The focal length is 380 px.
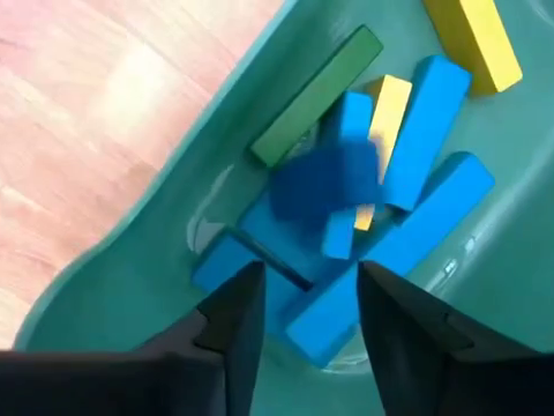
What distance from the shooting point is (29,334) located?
7.9cm

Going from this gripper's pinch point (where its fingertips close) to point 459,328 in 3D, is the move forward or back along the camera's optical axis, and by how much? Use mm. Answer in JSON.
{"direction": "back", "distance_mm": 44}

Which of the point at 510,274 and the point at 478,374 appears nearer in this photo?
the point at 478,374

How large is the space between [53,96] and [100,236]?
7.0 centimetres

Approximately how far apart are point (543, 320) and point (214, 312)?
0.17 m

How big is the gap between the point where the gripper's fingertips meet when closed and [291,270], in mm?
89

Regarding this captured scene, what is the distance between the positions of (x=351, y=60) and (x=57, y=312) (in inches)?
5.97

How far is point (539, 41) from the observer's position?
0.666ft

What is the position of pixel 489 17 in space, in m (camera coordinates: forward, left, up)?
(0.173, -0.099, 0.088)

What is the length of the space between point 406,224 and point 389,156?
0.127ft

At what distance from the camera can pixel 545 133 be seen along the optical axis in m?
0.21

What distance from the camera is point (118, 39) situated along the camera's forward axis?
0.17m

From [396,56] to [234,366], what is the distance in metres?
0.18

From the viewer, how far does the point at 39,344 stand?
8.5cm

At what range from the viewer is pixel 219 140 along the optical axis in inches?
7.32

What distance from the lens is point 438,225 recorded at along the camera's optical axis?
0.20 meters

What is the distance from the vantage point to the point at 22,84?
0.17 metres

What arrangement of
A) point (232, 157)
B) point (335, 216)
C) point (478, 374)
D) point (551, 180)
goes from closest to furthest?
1. point (478, 374)
2. point (335, 216)
3. point (232, 157)
4. point (551, 180)

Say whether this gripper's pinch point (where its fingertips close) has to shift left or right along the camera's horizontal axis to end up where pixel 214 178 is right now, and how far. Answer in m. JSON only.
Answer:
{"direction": "left", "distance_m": 0.043}

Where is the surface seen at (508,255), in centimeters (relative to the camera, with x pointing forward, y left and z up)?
(20.7, -12.9, -2.7)

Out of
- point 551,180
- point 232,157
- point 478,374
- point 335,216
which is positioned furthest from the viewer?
point 551,180

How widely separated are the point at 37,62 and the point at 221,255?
0.407 ft

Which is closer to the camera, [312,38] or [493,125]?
[312,38]

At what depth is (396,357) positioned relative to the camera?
7.7cm

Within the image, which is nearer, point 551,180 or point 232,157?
point 232,157

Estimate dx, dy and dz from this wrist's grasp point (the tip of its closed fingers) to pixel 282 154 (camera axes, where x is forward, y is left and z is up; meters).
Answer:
(0.064, 0.008, 0.044)

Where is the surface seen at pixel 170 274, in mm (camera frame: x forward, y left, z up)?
(198, 57, -35)
